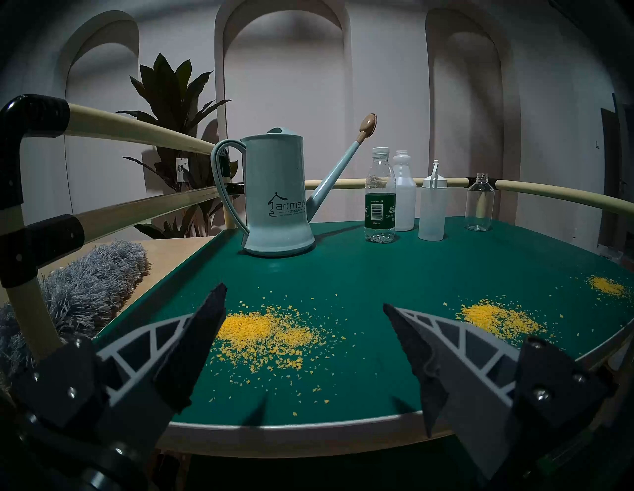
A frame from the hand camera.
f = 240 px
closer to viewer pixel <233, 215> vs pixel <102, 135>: pixel <102, 135>
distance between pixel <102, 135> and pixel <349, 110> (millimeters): 1522
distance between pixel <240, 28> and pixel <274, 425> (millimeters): 1988
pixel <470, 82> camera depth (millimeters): 1541
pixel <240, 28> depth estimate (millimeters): 1343
